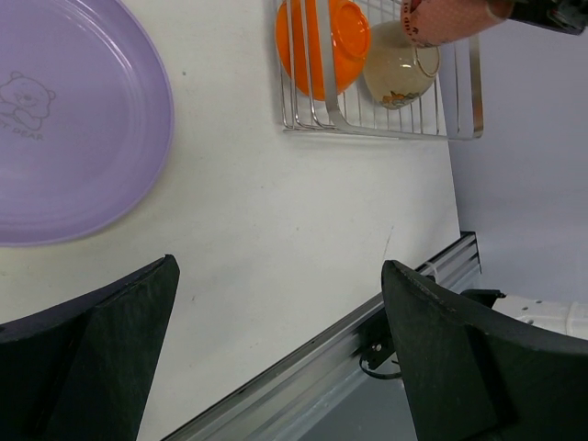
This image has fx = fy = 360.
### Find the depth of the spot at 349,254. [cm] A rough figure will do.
~49 cm

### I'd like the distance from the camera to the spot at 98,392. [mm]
~90 mm

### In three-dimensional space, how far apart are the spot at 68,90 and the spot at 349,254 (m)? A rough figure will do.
~0.36 m

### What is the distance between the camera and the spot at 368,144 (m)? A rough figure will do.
~0.51 m

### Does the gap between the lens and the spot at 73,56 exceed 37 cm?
nope

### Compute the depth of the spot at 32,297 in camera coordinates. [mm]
~261 mm

